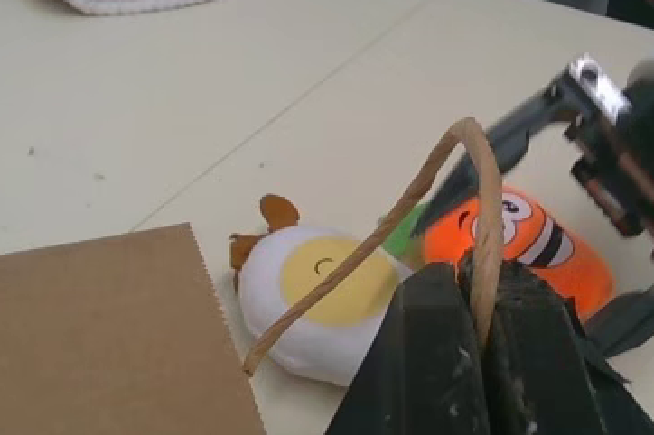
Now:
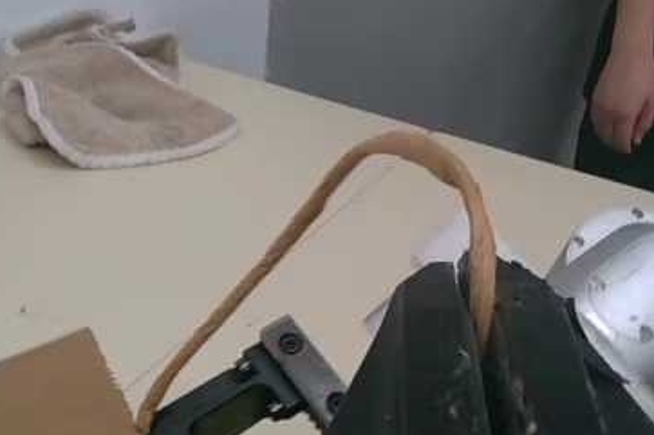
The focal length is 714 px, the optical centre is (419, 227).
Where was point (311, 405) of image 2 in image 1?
moved
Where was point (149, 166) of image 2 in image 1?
[156, 12]
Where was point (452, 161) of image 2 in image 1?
moved
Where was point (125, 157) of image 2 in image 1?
[131, 3]
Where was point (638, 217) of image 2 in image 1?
moved
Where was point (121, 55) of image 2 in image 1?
out of view
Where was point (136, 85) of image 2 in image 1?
out of view
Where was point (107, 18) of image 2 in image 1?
out of view
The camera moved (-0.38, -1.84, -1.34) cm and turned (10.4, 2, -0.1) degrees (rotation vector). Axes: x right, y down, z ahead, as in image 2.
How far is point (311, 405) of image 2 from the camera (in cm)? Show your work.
Match in image 1: it moved, so can't triangulate
Estimated depth ~ 18.9 cm
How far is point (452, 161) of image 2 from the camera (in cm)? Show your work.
Match in image 1: it moved, so can't triangulate
Estimated depth ~ 10.1 cm
